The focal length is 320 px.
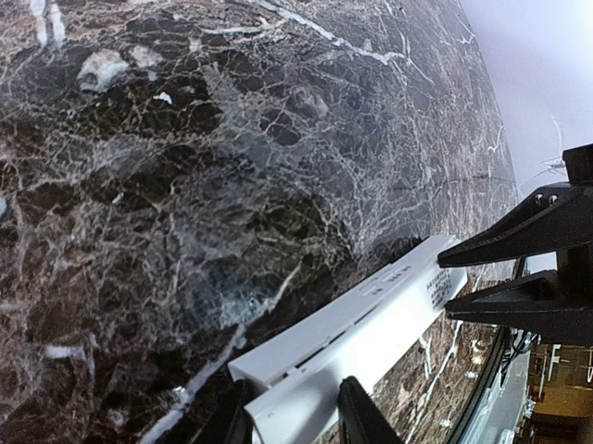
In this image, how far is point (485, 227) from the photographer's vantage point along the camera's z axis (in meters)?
0.306

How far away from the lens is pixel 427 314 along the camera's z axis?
13.6cm

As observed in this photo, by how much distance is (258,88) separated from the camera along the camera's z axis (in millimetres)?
115

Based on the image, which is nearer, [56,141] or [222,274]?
[56,141]

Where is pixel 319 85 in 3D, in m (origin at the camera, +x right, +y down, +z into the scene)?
(0.014, -0.064, 0.139)

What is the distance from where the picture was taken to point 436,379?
20.6 cm

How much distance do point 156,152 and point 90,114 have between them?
0.93 inches

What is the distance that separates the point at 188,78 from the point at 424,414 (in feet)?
0.839

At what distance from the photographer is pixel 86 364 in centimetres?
7.0

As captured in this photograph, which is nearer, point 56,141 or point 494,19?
point 56,141

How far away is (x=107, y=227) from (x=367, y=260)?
0.116m

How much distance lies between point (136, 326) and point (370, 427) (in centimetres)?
6.8

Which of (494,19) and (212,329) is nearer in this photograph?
(212,329)

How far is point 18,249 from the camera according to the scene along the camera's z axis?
0.061 metres

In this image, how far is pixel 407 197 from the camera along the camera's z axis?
0.183 m

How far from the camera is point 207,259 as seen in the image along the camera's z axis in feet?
0.321

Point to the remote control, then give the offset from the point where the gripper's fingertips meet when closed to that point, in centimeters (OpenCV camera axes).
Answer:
(372,324), offset (2.8, -1.8, 1.6)

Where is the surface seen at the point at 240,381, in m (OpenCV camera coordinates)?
(-0.015, 0.048, 0.088)
